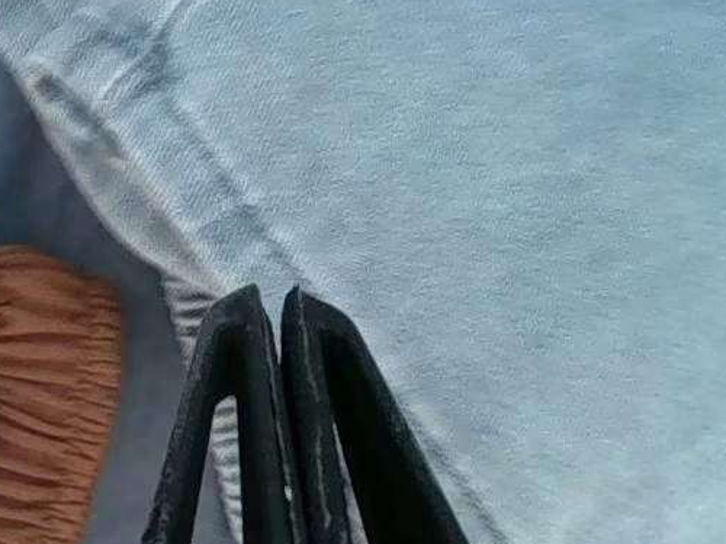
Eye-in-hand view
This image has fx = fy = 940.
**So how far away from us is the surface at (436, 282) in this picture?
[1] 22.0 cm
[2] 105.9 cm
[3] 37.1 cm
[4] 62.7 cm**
1

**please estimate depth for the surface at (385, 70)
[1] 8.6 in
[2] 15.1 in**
1

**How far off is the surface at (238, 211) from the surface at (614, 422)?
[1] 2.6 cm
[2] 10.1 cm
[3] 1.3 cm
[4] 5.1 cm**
2

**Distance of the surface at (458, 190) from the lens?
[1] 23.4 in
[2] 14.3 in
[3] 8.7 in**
3

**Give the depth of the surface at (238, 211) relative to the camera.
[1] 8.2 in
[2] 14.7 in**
1

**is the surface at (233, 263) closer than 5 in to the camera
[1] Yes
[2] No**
2

